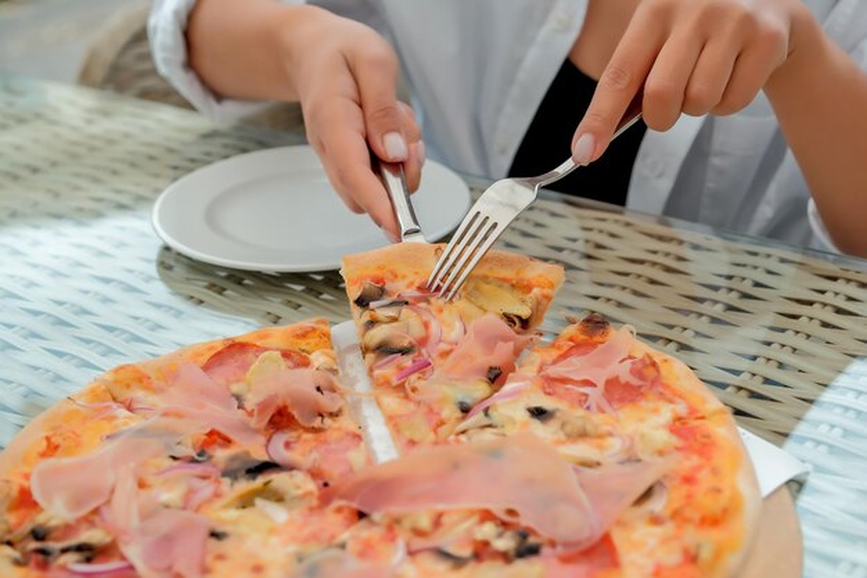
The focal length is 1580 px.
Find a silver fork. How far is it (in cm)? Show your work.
Location: (492, 223)
Endpoints: (428, 284), (639, 112)
Apparent span = sqrt((639 - 428)^2 + (284 - 112)^2) = 272 px
True span ≈ 13.6 cm
Distance from the camera = focal length * true span / apparent span = 1580 * 13.6 / 272 = 79.0 cm
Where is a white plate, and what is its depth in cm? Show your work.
Location: (285, 214)
Endpoints: (153, 216), (468, 205)
Apparent span = sqrt((468 - 153)^2 + (216 - 205)^2) = 315 px
True span ≈ 19.1 cm
Distance from the camera = focal length * true span / apparent span = 1580 * 19.1 / 315 = 95.8 cm
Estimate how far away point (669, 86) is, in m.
0.794
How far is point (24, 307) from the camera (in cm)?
87.1
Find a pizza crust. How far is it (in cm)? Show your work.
Location: (431, 254)
Endpoints: (345, 259), (561, 270)
Apparent span = sqrt((561 - 345)^2 + (270 - 259)^2) = 216 px
True span ≈ 11.1 cm
Distance from the camera = focal length * true span / apparent span = 1580 * 11.1 / 216 = 81.2 cm
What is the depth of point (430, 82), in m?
1.183
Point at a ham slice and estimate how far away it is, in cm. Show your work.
Location: (502, 488)
Endpoints: (338, 483), (640, 494)
Apparent span = sqrt((640 - 338)^2 + (494 - 483)^2) = 302 px
True span ≈ 12.5 cm
Distance from the camera = focal length * true span / apparent span = 1580 * 12.5 / 302 = 65.4 cm
